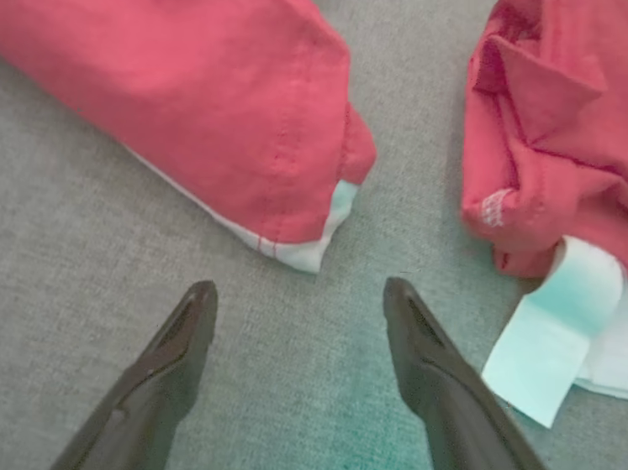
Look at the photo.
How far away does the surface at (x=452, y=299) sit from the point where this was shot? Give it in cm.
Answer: It's about 13.8 cm away.
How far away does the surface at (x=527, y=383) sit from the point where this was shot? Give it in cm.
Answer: It's about 12.9 cm away.
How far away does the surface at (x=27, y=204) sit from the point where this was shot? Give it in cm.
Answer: It's about 10.8 cm away.
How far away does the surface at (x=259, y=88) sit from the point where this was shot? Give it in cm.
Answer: It's about 11.7 cm away.
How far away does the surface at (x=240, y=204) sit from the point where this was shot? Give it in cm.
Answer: It's about 11.9 cm away.
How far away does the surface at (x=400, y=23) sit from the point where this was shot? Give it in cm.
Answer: It's about 19.9 cm away.
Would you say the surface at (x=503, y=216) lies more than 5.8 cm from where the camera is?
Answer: Yes
